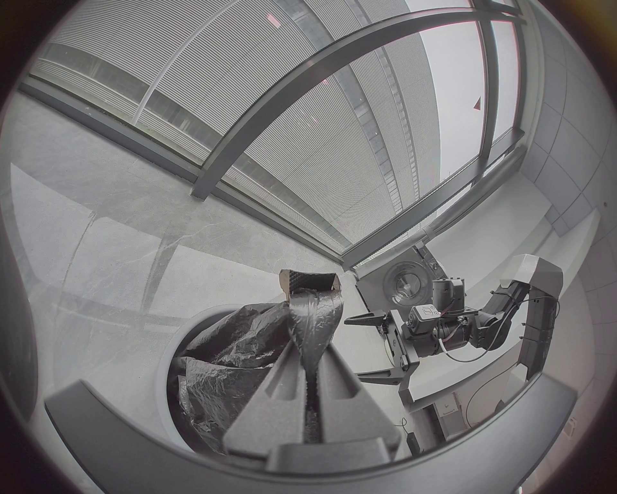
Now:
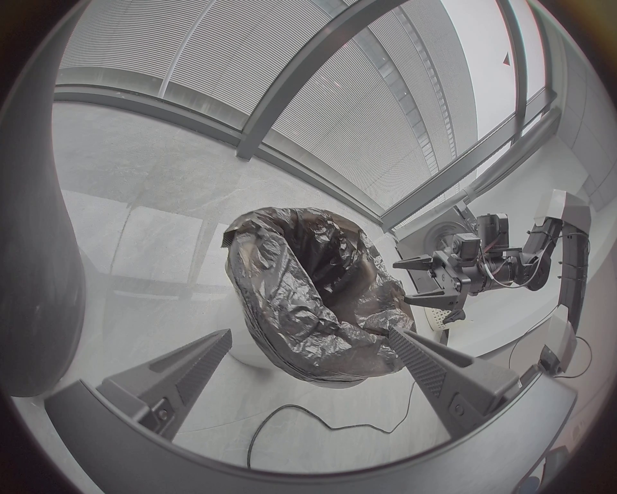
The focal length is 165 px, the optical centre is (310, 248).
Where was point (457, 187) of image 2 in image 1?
[417, 227]
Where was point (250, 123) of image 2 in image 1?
[212, 157]
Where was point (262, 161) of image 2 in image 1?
[218, 201]
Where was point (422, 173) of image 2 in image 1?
[383, 214]
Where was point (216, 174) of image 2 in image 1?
[165, 217]
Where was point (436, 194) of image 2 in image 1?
[396, 234]
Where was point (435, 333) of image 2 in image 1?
hidden
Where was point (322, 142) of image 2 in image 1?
[283, 184]
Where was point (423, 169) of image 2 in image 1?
[384, 211]
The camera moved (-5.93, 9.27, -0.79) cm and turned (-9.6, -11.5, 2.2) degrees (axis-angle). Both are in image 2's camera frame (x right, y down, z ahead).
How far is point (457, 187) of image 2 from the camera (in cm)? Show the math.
In image 1: (417, 227)
Lens distortion: too large to triangulate
Depth ≈ 127.7 cm
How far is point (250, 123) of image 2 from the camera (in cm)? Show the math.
In image 1: (212, 157)
Lens distortion: too large to triangulate
Depth ≈ 57.2 cm
